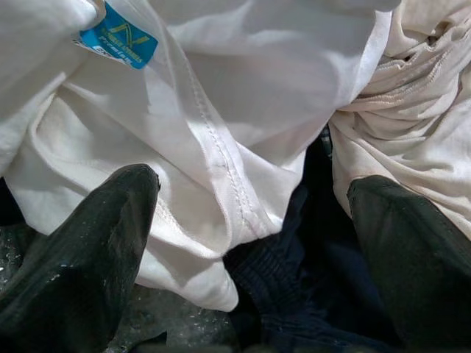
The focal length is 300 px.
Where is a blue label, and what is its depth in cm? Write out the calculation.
Location: (117, 34)
Opposite edges: (107, 57), (132, 23)
Span in the image = √((132 - 107)² + (57 - 23)²) = 42 px
True span ≈ 1.9 cm
Depth = focal length · true span / span in the image = 300 · 1.9 / 42 = 13.6 cm
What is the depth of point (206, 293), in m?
0.155
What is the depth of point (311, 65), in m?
0.127
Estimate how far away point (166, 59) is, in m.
0.132
